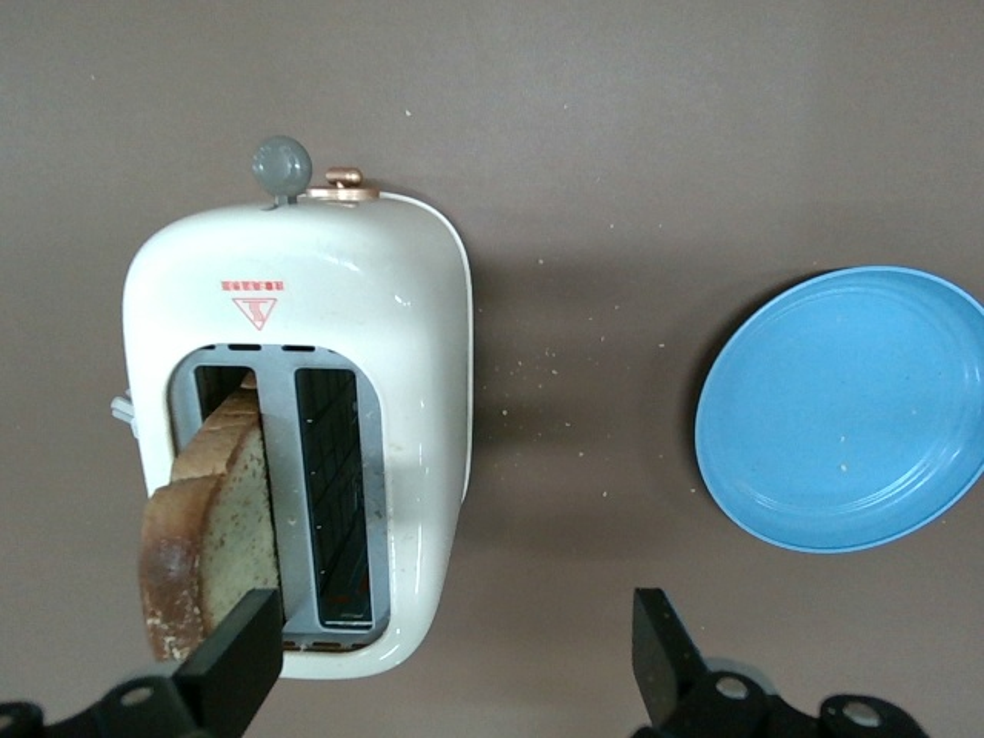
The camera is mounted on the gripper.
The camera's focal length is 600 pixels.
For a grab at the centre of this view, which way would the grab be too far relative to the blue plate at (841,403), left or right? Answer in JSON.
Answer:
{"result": "left"}
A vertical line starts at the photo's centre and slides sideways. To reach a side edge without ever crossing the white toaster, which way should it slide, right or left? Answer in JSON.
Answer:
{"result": "right"}
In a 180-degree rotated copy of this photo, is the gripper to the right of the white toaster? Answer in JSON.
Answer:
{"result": "no"}
